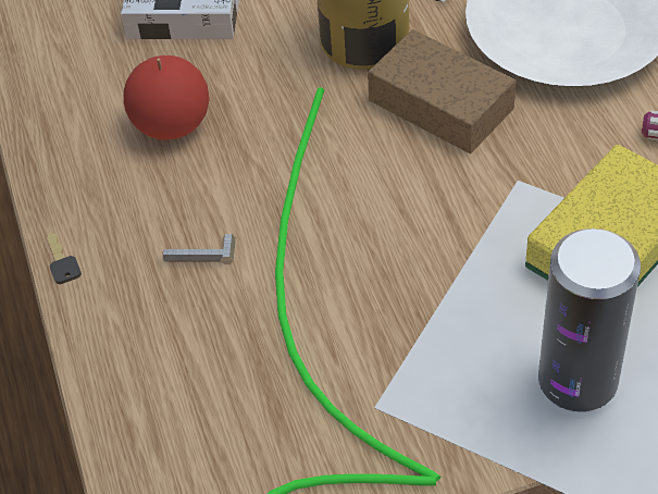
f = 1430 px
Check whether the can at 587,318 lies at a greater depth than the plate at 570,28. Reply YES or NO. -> NO
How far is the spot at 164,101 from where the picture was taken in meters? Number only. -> 1.067
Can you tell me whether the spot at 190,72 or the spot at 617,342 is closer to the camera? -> spot at 617,342
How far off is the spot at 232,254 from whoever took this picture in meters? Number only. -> 1.030
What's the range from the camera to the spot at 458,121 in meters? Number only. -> 1.067
